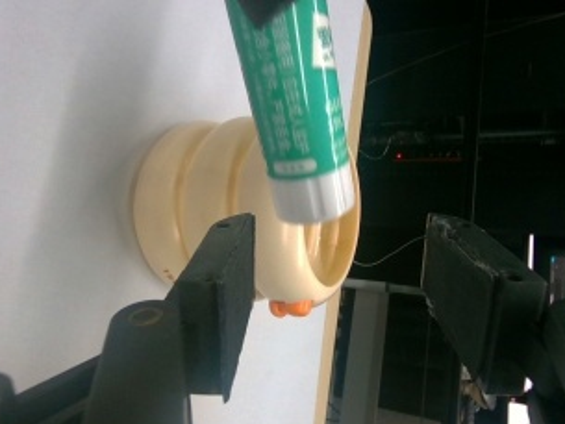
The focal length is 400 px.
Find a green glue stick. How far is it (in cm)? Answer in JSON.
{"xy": [282, 39], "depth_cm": 9.4}
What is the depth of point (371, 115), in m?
1.74
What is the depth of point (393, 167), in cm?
202.2
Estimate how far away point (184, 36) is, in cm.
24.4
